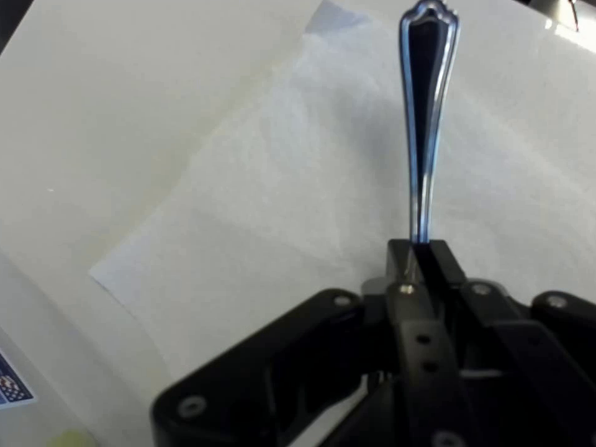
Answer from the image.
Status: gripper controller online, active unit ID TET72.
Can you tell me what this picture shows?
A black gripper is holding a shiny piece of silverware above a thin white sheet on a pale surface.
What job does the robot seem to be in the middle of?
It seems to be picking up or moving a piece of metal cutlery over a white sheet.
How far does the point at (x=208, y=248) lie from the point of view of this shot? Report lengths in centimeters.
22.1 cm
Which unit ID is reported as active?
The active unit ID is TET72.
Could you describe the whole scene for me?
A black mechanical gripper reaches in from the bottom and grips a shiny metal utensil with a decorative handle end. Below it, a thin white sheet of paper or cloth lies on a pale surface. Part of a blue and white patterned item shows at the left edge, with a blurry yellow-green patch near the bottom left corner.
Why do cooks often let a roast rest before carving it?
Resting lets the juices settle back into the meat so it stays moist when cut.
